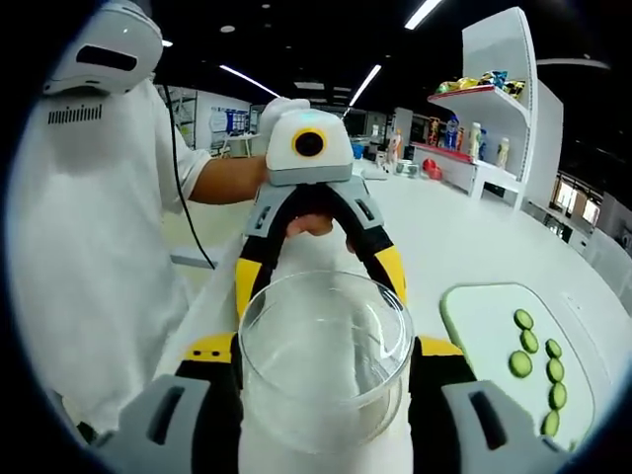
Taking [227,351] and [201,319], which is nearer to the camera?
[227,351]

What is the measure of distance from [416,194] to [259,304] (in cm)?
60.4

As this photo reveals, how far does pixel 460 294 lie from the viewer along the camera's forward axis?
0.662 feet

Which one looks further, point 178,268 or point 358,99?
point 358,99

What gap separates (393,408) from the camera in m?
0.10

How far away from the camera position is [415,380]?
0.236ft

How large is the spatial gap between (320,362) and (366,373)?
3.2 centimetres

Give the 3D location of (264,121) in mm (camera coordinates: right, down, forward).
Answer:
(-60, -108, 165)

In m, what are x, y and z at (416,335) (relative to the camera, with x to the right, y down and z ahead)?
(0.079, 0.088, 0.161)

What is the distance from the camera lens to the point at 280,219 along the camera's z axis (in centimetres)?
17.7

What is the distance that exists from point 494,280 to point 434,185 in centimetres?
66.5

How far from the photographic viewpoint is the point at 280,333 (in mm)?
131

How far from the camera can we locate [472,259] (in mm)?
284

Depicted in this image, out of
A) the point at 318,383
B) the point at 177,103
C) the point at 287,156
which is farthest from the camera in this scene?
the point at 177,103

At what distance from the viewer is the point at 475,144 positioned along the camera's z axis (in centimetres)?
70.3

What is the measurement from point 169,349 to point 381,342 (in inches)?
6.67

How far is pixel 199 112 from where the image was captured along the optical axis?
13.727 ft
